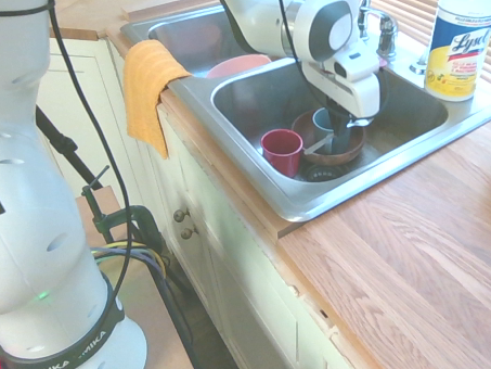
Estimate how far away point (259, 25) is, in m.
0.633
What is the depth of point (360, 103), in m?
0.712
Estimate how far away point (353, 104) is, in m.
0.738
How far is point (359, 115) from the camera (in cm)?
73.4
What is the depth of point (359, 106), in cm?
71.8
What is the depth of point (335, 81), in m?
0.768
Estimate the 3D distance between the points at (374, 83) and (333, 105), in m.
0.129
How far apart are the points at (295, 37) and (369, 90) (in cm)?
17.3
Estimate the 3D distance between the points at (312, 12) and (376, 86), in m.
0.187
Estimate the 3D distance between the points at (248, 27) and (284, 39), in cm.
6.4
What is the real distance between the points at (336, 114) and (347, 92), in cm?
9.1
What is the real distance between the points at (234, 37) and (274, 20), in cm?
8.2
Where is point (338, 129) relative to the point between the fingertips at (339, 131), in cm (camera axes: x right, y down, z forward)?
-0.4, -0.5, -2.1
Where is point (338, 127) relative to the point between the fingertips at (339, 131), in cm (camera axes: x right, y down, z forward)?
-0.4, -0.9, -2.6
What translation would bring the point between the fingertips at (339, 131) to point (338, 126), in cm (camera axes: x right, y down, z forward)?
-0.5, -1.1, -2.9
